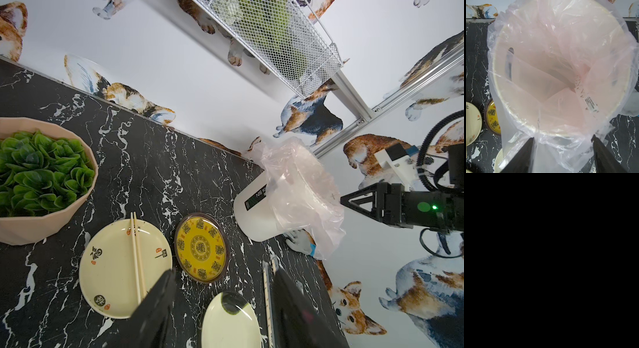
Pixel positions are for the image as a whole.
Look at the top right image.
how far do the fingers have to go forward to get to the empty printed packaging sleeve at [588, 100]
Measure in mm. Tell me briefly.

63 millimeters forward.

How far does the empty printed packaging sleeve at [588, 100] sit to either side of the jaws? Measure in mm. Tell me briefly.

Estimate: 36 millimeters right.

